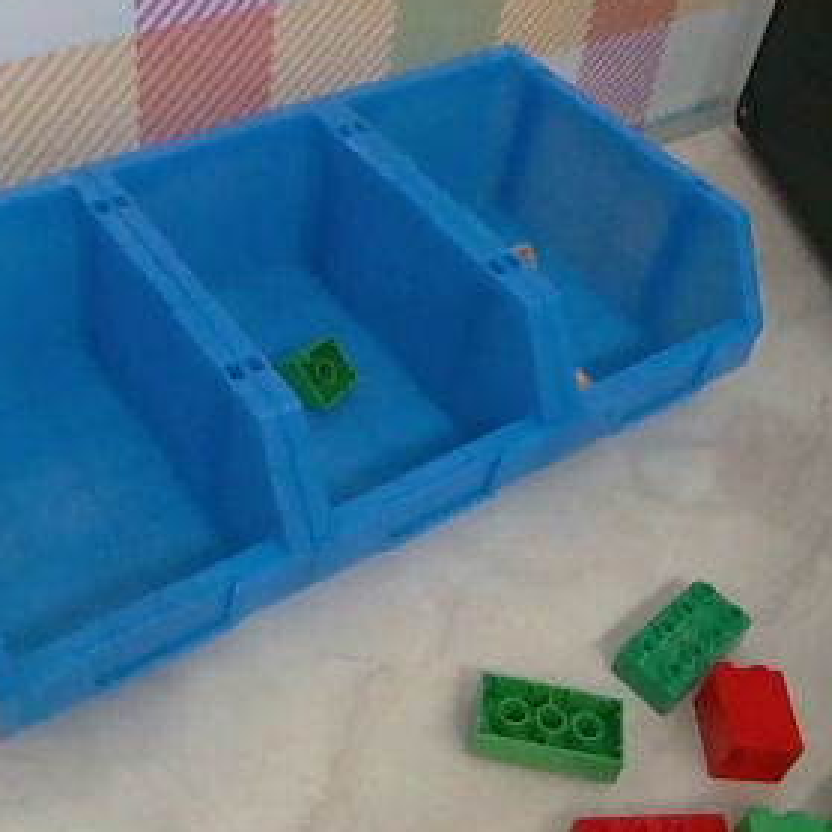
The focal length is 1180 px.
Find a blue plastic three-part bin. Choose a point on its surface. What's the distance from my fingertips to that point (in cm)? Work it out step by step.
Where the fingertips would meet: at (303, 742), depth ≈ 9.3 cm
Blue plastic three-part bin: at (55, 353), depth ≈ 66.6 cm
Forward = object depth - fingertip depth = 66.6 - 9.3 = 57.3 cm
Right of the fingertips ≈ -13.6 cm
Down from the fingertips ≈ -0.5 cm
Distance = √(forward² + right² + down²) = √(57.3² + (-13.6)² + (-0.5)²) = 58.9 cm
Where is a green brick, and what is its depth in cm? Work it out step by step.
Location: (532, 726)
Edge pixels: (478, 715), (624, 743)
Apparent size = √((624 - 478)² + (743 - 715)²) = 149 px
Actual size ≈ 6.4 cm
Distance = focal length · actual size / apparent size = 1180 · 6.4 / 149 = 50.7 cm
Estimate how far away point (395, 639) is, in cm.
55.6
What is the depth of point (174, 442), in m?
0.600
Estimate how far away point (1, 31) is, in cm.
59.4
